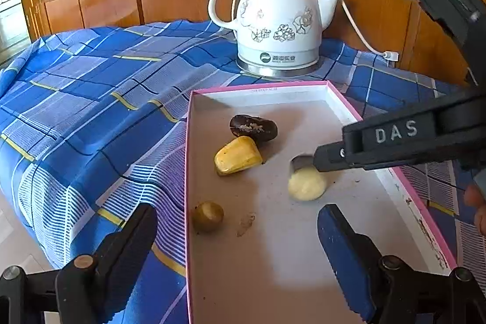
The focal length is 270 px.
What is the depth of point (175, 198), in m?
0.231
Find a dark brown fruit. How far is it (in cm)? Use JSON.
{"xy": [261, 130], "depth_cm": 26.4}
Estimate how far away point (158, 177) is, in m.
0.239
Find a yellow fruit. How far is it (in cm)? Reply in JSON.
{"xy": [239, 154], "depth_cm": 24.3}
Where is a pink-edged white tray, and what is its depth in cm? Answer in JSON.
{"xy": [264, 293], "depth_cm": 16.4}
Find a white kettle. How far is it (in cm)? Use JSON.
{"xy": [281, 19], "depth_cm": 38.0}
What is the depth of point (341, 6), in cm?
50.0
